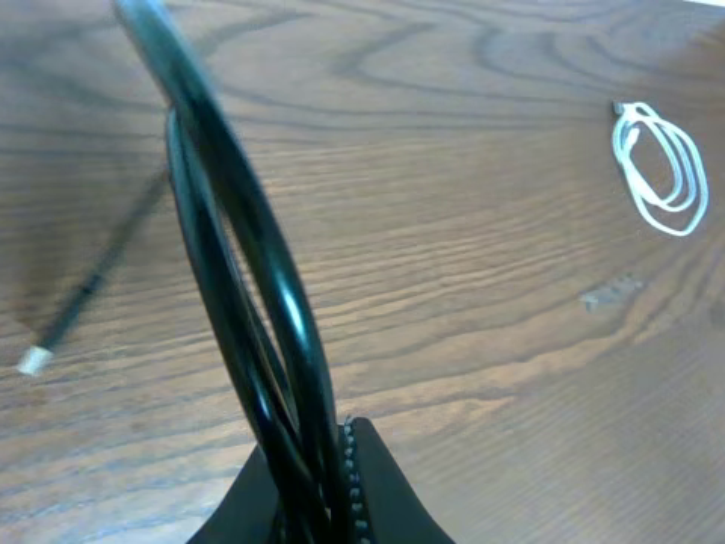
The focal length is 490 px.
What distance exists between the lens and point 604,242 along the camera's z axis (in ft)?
1.40

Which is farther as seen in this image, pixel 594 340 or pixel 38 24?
pixel 594 340

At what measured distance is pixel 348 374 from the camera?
27.6 centimetres

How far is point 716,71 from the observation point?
62.7cm

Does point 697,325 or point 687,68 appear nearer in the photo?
point 697,325

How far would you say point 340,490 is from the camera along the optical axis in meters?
0.07

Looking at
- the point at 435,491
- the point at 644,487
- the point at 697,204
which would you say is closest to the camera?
the point at 435,491

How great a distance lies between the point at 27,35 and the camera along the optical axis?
0.23 meters

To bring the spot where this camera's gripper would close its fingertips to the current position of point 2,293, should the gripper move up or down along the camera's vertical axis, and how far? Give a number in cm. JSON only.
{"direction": "up", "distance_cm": 2.4}

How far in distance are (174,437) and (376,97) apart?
0.25m

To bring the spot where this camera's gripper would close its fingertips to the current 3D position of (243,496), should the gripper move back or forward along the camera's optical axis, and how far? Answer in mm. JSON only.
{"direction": "back", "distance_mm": 32}

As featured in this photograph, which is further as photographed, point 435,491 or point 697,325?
point 697,325

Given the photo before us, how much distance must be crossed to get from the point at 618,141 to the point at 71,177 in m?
0.46

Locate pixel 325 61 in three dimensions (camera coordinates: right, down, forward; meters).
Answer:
(-0.025, -0.142, 0.328)

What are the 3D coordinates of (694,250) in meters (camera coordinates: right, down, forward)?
(0.316, -0.021, 0.493)

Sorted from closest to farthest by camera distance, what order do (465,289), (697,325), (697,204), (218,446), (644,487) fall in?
(218,446) → (465,289) → (644,487) → (697,325) → (697,204)

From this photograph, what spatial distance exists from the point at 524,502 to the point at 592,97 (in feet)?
1.20

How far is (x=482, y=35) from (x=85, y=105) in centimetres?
32.3

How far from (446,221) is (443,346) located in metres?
0.09

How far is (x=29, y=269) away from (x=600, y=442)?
0.38 metres

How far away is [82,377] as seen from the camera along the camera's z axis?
210 millimetres

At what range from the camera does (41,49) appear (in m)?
0.24

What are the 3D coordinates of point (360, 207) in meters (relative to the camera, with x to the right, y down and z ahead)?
(-0.002, -0.040, 0.310)

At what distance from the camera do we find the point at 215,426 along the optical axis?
23.4 centimetres

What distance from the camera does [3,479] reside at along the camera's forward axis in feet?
0.61

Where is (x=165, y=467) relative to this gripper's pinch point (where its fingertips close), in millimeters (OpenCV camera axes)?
(-82, 56, 123)

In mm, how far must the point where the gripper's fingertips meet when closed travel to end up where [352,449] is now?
17
